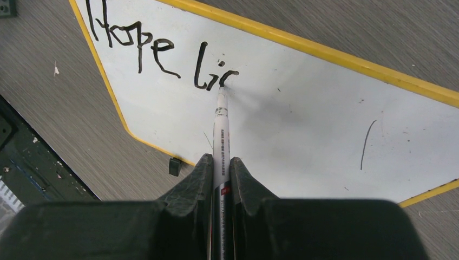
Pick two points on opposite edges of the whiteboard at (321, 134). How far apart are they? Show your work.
Real size: about 30.3 cm
Edges: (96, 53), (449, 181)
Size in the image = sqrt((449 - 96)^2 + (181 - 53)^2) = 375 px
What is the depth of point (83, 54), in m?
0.35
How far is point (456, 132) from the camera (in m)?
0.14
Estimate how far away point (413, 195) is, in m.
0.20
